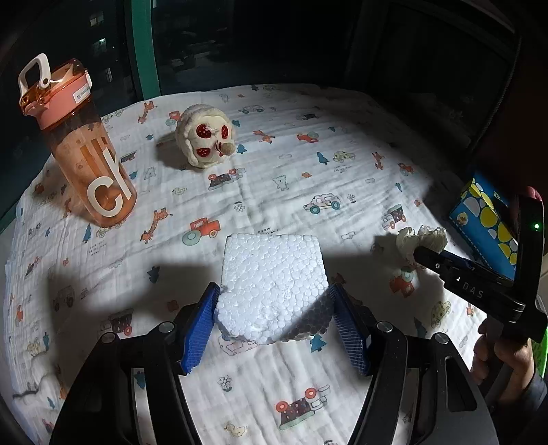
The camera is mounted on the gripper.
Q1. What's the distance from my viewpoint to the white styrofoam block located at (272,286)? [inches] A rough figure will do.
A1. around 4 in

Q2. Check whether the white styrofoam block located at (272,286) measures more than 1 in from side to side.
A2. yes

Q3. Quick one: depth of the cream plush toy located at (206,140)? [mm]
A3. around 238 mm

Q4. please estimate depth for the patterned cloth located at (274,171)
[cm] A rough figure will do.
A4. around 29 cm

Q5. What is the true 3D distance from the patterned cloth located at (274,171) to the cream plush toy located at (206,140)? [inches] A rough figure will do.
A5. around 4 in

